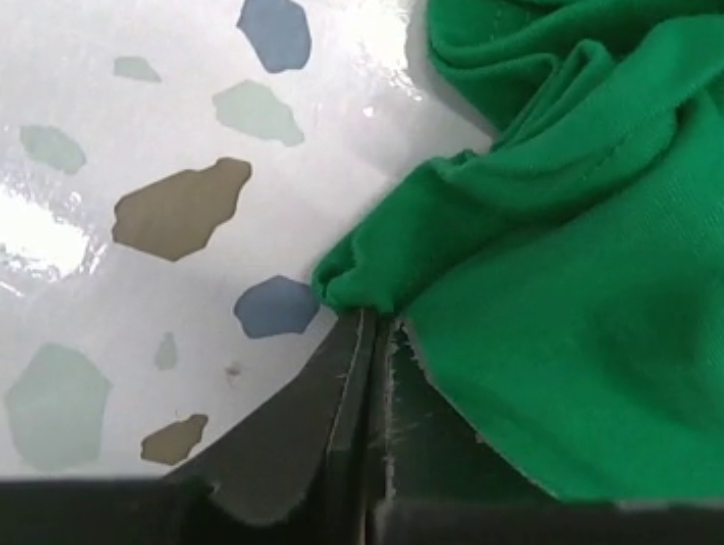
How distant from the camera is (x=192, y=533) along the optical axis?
38mm

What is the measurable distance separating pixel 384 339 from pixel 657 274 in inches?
2.12

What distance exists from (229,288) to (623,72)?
0.265 ft

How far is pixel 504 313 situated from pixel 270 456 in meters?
0.073

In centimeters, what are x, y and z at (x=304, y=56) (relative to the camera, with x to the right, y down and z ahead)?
(-1.0, -3.9, 14.3)

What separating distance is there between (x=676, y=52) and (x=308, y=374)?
0.084m

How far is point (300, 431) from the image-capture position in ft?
0.305

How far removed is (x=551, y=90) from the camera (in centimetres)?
14.0

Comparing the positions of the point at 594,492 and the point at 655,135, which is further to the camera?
the point at 594,492

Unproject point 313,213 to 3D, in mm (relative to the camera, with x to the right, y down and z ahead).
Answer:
(-9, -11, 149)

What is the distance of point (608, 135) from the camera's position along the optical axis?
0.436ft

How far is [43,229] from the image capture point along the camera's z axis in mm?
143

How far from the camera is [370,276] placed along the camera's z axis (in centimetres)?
14.8

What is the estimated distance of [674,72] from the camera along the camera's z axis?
0.434 ft

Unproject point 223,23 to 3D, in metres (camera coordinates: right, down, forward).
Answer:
(-0.025, -0.044, 0.140)

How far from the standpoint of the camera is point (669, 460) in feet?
0.537

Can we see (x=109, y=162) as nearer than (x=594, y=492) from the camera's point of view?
Yes

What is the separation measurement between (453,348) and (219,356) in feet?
0.144

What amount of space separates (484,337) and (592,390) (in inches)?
1.04

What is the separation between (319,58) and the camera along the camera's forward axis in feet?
0.471
